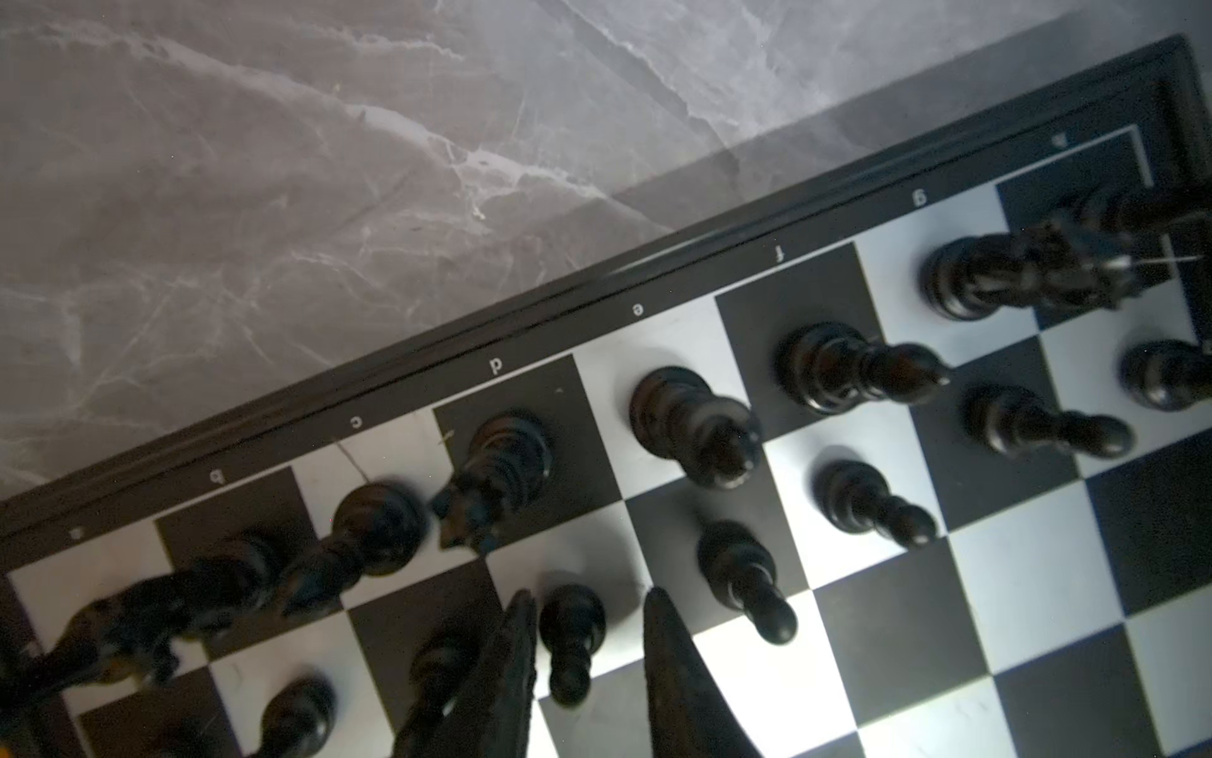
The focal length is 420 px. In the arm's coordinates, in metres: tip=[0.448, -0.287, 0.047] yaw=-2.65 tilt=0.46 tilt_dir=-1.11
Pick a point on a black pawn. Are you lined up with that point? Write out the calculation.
Black pawn: pixel (570, 630)
Spot straight below the gripper: (587, 617)
Error right in the picture: about -0.004 m
Error up in the picture: about -0.001 m
Picture right, in the arm's axes = (cos(yaw), sin(yaw)) = (cos(-2.65), sin(-2.65)) = (-0.882, -0.472)
Picture up, in the arm's axes = (-sin(yaw), cos(yaw)) = (0.472, -0.882)
Move = error right * picture right + error up * picture up = -0.004 * (-0.882, -0.472) + (-0.001) * (0.472, -0.882) = (0.003, 0.003) m
Goal = tip + move = (0.448, -0.287) + (0.003, 0.003) = (0.451, -0.284) m
Distance to move = sqrt(0.003^2 + 0.003^2) = 0.004 m
Lined up (within 0.02 m)? 0.004 < 0.02, so yes
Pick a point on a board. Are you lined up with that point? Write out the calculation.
Board: pixel (1050, 591)
Spot straight below the gripper: (587, 617)
Error right in the picture: about 0.114 m
Error up in the picture: about -0.001 m
Picture right, in the arm's axes = (cos(yaw), sin(yaw)) = (cos(-2.65), sin(-2.65)) = (-0.882, -0.472)
Picture up, in the arm's axes = (-sin(yaw), cos(yaw)) = (0.472, -0.882)
Move = error right * picture right + error up * picture up = 0.114 * (-0.882, -0.472) + (-0.001) * (0.472, -0.882) = (-0.101, -0.053) m
Goal = tip + move = (0.448, -0.287) + (-0.101, -0.053) = (0.347, -0.340) m
Distance to move = sqrt((-0.101)^2 + (-0.053)^2) = 0.114 m
Lined up (within 0.02 m)? 0.114 >= 0.02, so no
